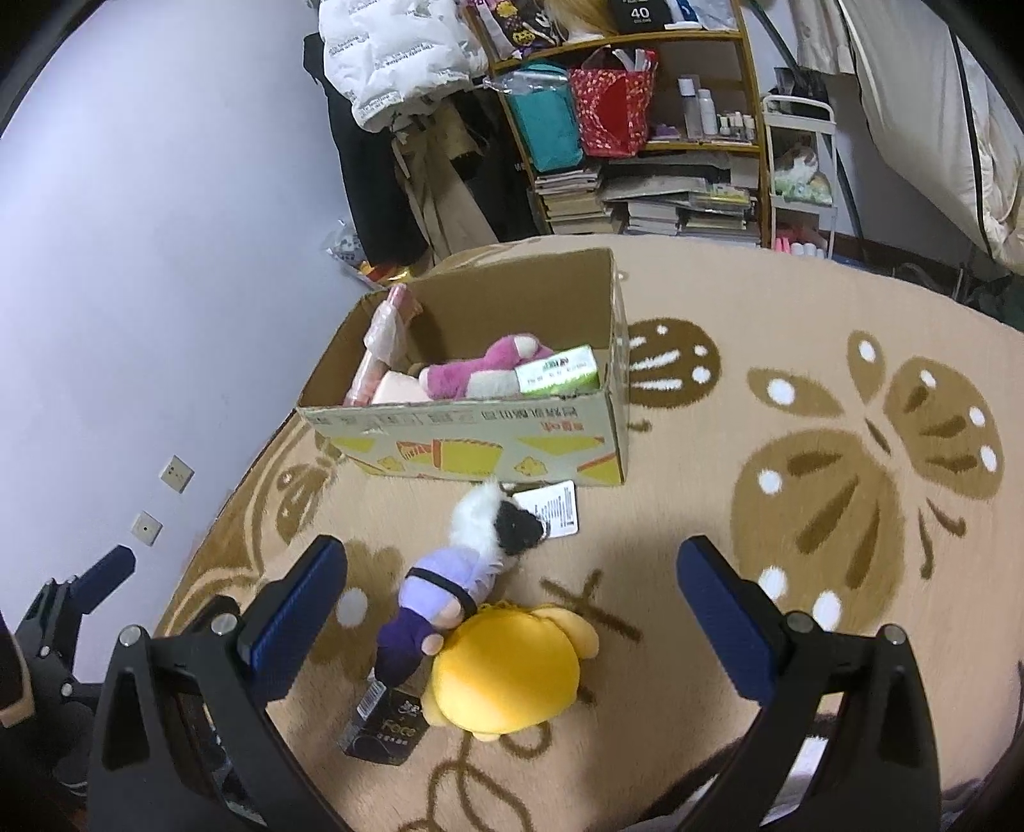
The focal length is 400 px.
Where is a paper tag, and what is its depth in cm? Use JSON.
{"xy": [552, 504], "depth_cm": 28.5}
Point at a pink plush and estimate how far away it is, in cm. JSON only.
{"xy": [488, 377], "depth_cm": 30.6}
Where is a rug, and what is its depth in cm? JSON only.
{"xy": [823, 420], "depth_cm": 24.6}
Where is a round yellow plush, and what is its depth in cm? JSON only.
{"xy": [506, 671], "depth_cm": 18.7}
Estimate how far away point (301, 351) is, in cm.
116.2
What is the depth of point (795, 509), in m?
0.220
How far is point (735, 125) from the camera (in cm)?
69.9
